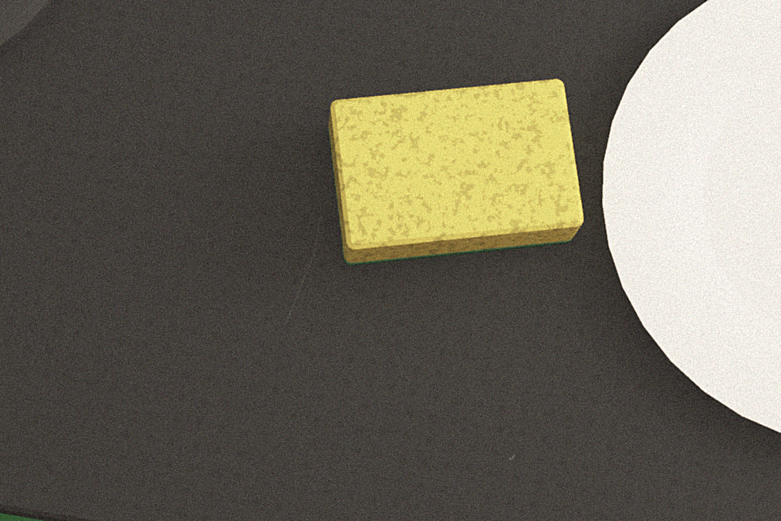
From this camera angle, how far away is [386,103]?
34.71 inches

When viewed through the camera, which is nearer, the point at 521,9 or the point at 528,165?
the point at 528,165

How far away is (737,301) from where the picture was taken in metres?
0.904

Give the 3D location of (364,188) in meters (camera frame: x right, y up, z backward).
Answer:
(-0.012, 0.033, -0.872)

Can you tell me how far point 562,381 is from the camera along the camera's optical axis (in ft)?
2.936

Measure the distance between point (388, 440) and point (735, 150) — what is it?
0.222 metres

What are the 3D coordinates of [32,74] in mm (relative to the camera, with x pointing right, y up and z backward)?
(-172, 90, -912)

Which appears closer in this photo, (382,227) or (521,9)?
(382,227)

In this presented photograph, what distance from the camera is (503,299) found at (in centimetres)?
90.2

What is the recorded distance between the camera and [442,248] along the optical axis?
2.912 ft

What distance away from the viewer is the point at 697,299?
89.8 centimetres

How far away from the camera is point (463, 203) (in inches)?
34.37

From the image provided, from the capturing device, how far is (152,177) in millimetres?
905

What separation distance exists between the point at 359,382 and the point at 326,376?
16mm

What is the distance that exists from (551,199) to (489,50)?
0.096 metres

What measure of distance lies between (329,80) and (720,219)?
20.1cm
